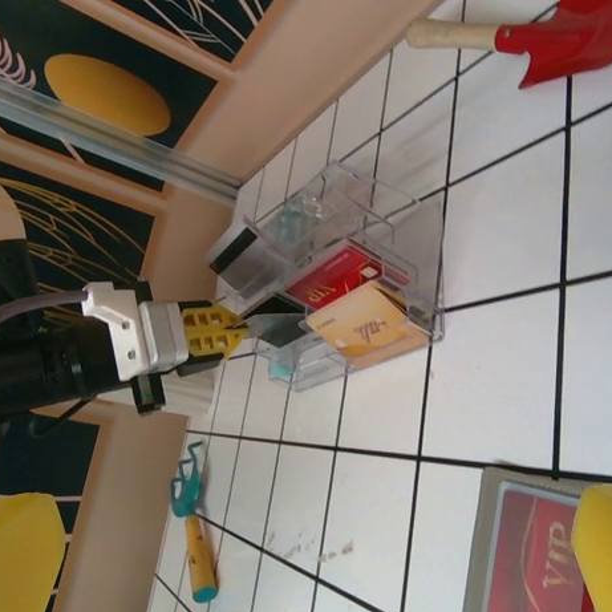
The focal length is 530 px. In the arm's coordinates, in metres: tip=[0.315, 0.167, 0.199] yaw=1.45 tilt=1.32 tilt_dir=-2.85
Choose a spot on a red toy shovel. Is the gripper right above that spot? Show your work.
Red toy shovel: at (590, 33)
Spot straight below the gripper: right of the image
Offset right in the image ≈ 0.043 m, ignoring height (the point only appears left of the landing spot because of the viewpoint)
Offset up in the image ≈ 0.284 m
Image right, in the arm's axes = (cos(yaw), sin(yaw)) = (cos(1.45), sin(1.45)) = (0.121, 0.993)
Image up, in the arm's axes = (-sin(yaw), cos(yaw)) = (-0.993, 0.121)
Move = offset right × image right + offset up × image up = 0.043 × (0.121, 0.993) + 0.284 × (-0.993, 0.121) = (-0.277, 0.077) m
Target = tip + move = (0.315, 0.167) + (-0.277, 0.077) = (0.038, 0.244) m
Length of the move = √((-0.277)² + 0.077²) = 0.288 m
Lined up (within 0.02 m)? 0.288 ≥ 0.02, so no
